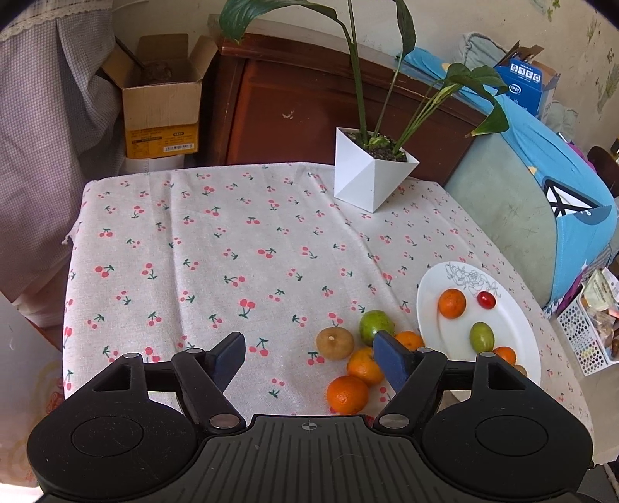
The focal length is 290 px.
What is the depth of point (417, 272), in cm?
32.6
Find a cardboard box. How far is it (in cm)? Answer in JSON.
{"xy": [162, 114], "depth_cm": 35.2}
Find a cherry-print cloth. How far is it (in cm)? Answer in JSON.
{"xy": [181, 259], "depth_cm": 23.7}
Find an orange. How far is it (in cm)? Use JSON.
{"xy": [347, 392], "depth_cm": 18.3}
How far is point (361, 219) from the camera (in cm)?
36.2
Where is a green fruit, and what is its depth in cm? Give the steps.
Pixel: (375, 320)
Edge pixels: (360, 333), (389, 318)
Apparent span = sqrt((389 - 360)^2 + (333 - 318)^2) = 33 px
Real span ≈ 2.7 cm
Distance from the camera = focal length * real span / apparent span = 290 * 2.7 / 33 = 23.7 cm
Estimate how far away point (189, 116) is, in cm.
37.6
